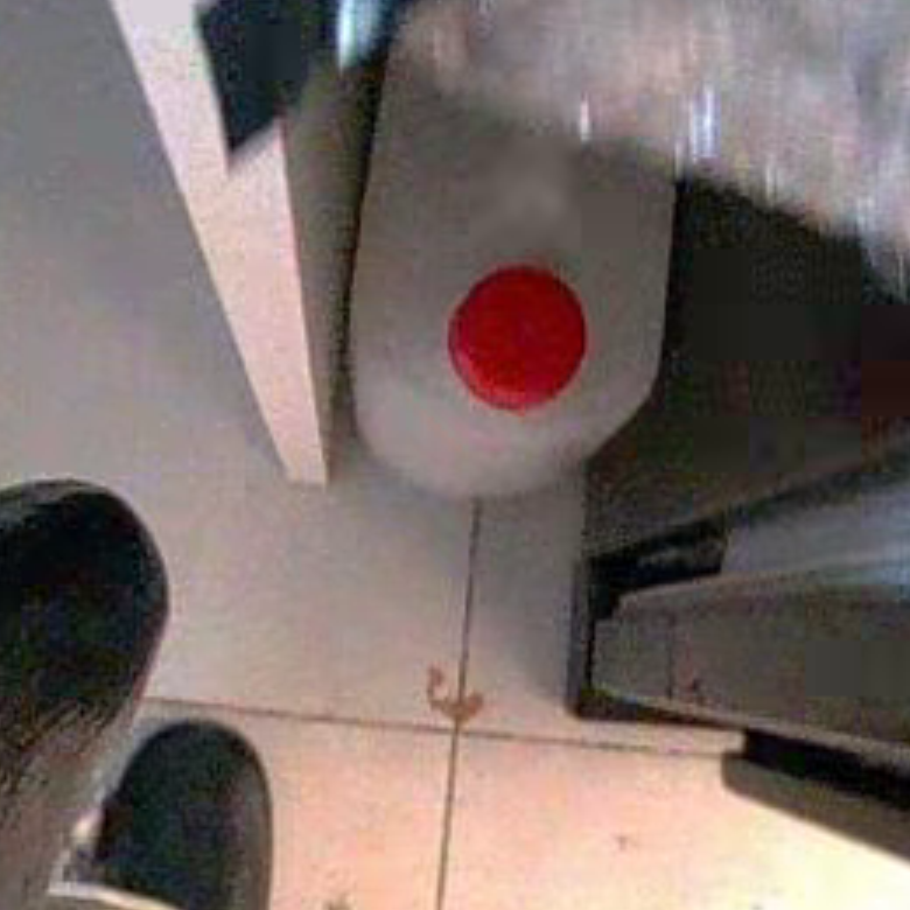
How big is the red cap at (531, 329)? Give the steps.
True size ≈ 4.8 cm
Endpoints: (458, 379), (578, 299)
Size in pixels = sqrt((578 - 458)^2 + (379 - 299)^2) = 144 px
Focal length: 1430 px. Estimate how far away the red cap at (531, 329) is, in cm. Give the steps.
Distance = focal length * true size / size in pixels = 1430 * 4.8 / 144 = 47.7 cm
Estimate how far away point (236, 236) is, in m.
0.285
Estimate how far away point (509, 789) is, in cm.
65.4
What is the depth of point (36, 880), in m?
0.087
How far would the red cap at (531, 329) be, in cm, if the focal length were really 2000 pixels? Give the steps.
Distance = focal length * true size / size in pixels = 2000 * 4.8 / 144 = 66.7 cm
